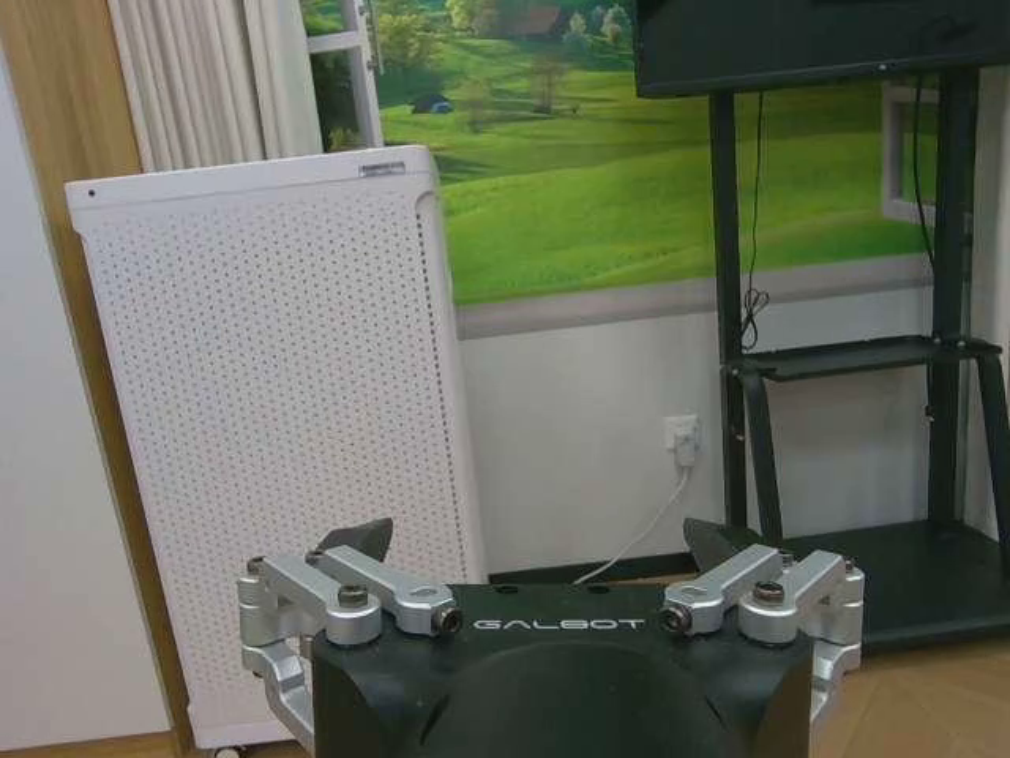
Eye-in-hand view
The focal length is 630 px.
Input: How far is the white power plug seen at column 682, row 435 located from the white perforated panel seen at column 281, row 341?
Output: It's about 1.015 m.
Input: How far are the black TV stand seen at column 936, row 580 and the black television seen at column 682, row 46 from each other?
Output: My estimate is 1.256 m.
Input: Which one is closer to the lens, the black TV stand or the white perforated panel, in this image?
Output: That would be the white perforated panel.
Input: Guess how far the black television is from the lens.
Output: Roughly 1.171 m.
